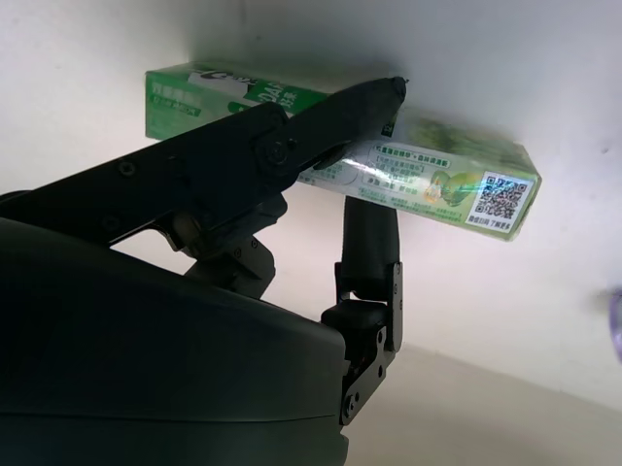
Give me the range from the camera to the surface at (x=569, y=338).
around 37.2 centimetres

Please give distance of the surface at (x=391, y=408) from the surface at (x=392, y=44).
around 60.0 centimetres

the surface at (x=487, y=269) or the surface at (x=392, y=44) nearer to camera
the surface at (x=392, y=44)

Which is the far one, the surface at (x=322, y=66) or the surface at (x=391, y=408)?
the surface at (x=391, y=408)

